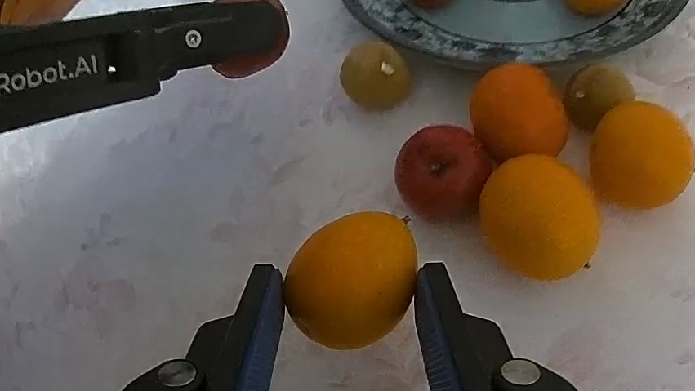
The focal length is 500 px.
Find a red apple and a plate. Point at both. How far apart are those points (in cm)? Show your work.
Red apple: pixel (443, 166), depth ≈ 15.0 cm
Plate: pixel (507, 11), depth ≈ 20.5 cm
Offset across the image ≈ 7.6 cm
Depth offset = 20.5 − 15.0 = 5.5 cm
Distance = √(offset across the image² + depth offset²) = √(7.6² + 5.5²) = 9.4 cm
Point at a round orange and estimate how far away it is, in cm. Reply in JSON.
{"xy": [516, 107], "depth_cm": 15.0}
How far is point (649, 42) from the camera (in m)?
0.181
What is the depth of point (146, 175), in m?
0.223
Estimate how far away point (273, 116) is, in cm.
21.8
